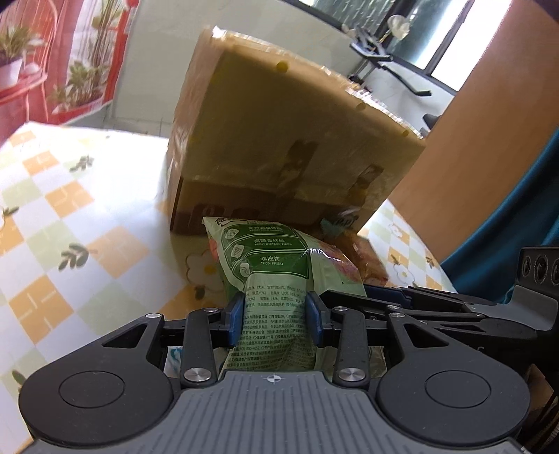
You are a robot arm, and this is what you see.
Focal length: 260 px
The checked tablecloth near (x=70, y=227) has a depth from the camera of 0.227 m.
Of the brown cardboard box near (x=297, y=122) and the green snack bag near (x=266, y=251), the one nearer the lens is the green snack bag.
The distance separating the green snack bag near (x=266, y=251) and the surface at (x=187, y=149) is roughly 0.130 m.
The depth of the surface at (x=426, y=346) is 0.075 m.
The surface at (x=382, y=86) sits 1.381 m from the camera.
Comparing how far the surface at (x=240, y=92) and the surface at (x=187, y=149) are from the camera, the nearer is the surface at (x=240, y=92).
